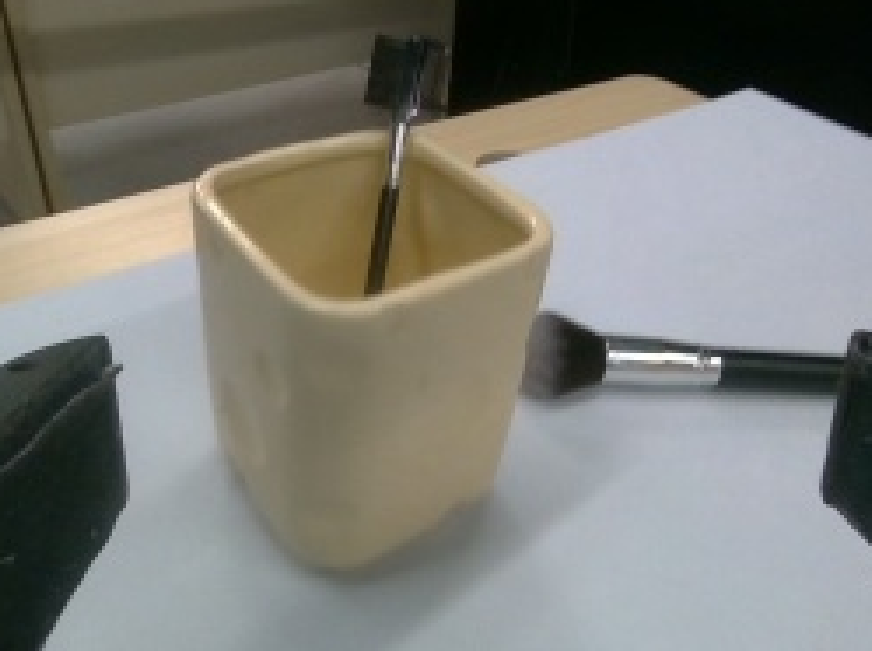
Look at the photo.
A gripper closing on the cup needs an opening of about 10 centimeters.
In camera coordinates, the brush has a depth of 31 centimeters.
